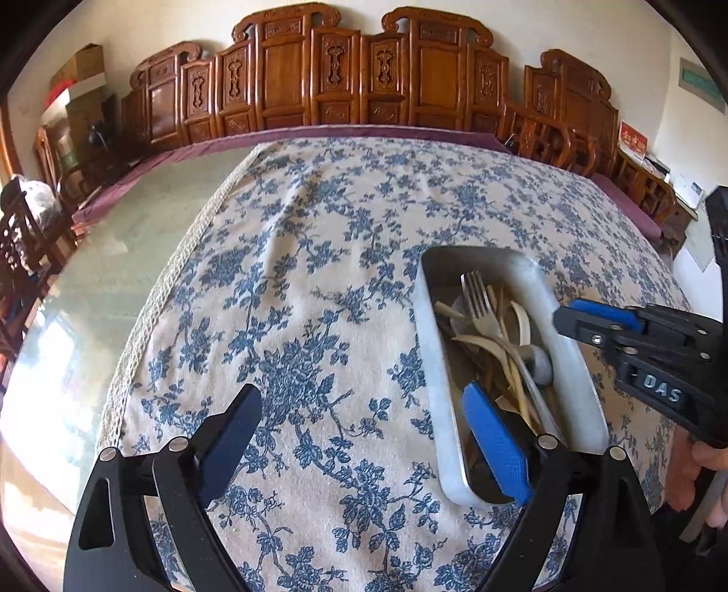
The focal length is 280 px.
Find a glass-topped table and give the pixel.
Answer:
(114, 273)

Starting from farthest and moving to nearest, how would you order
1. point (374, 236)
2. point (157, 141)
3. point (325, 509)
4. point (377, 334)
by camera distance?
point (157, 141)
point (374, 236)
point (377, 334)
point (325, 509)

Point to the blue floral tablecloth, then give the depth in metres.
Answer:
(319, 255), 0.308 metres

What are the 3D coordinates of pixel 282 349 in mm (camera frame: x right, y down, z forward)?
(-69, 34, 232)

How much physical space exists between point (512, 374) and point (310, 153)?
0.54 meters

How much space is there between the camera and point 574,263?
318mm

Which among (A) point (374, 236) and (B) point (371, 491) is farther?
(A) point (374, 236)

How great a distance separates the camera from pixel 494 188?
440 mm

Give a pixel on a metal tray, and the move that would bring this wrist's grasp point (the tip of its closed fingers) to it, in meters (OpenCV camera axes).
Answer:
[432,346], offset (0.049, -0.009, 0.060)

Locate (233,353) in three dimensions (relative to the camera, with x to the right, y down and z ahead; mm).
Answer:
(-115, 38, 228)

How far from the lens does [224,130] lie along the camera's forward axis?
1.04 meters

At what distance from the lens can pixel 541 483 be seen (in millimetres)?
50

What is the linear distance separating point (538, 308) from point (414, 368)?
0.439ft

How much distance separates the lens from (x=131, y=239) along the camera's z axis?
0.35 metres

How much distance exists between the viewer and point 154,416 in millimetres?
182

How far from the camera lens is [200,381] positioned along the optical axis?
20.9 centimetres

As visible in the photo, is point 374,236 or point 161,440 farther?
point 374,236

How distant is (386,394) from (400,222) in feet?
0.76

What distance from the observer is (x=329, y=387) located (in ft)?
0.70

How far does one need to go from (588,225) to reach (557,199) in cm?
9.1

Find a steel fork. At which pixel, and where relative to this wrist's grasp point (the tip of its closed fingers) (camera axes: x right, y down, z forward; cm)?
(478, 303), offset (10.1, -4.0, 10.0)
